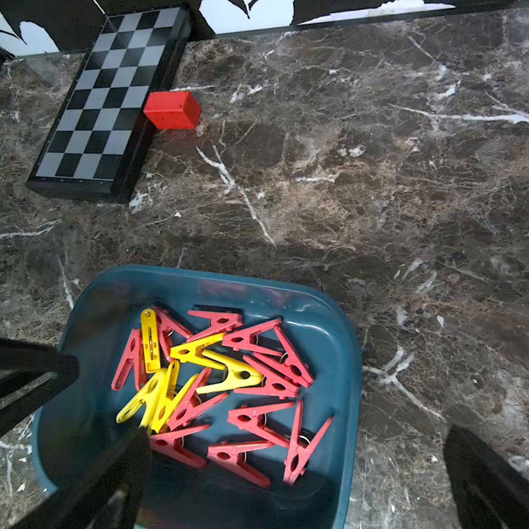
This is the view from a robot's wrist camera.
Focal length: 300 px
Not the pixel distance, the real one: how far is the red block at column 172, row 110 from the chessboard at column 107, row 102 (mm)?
approximately 105 millimetres

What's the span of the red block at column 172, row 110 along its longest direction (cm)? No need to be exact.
approximately 7 centimetres

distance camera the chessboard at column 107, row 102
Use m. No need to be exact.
approximately 0.39 metres

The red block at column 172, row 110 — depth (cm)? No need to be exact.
approximately 35 centimetres

